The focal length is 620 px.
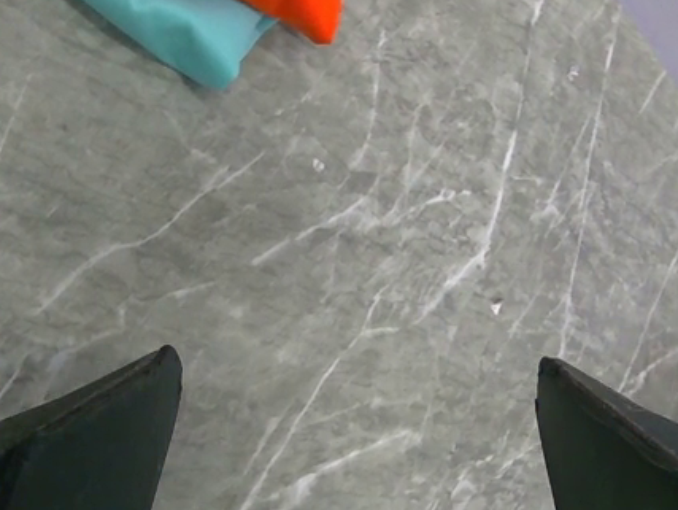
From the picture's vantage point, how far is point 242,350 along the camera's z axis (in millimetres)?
322

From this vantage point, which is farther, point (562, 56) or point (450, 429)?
point (562, 56)

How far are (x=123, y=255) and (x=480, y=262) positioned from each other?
0.241 m

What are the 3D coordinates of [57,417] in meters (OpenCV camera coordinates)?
(-0.046, 0.026, 0.102)

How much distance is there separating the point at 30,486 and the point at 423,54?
1.156 feet

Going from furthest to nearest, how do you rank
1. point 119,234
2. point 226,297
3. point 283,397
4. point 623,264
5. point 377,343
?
point 623,264 → point 377,343 → point 283,397 → point 226,297 → point 119,234

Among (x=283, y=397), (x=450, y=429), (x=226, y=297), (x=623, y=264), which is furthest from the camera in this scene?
(x=623, y=264)

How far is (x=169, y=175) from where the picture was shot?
29.7 cm

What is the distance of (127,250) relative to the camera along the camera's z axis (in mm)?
287

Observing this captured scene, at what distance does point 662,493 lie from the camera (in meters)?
0.080

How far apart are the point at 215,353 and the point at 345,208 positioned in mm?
110

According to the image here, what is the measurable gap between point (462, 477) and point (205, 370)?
0.215 meters

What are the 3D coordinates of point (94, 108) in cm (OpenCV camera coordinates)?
(-10.5, -6.2, 27.8)

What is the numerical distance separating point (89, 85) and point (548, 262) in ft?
1.124

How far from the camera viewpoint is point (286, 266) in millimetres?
336

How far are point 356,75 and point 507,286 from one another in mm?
188

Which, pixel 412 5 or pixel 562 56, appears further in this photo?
pixel 562 56

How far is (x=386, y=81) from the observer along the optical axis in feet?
1.223

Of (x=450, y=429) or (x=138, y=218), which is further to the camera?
(x=450, y=429)

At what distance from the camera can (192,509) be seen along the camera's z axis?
1.009 ft

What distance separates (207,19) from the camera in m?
0.273

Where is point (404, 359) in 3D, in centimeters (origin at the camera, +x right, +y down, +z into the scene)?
(4.1, 6.6, 38.8)

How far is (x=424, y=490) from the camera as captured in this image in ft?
1.323
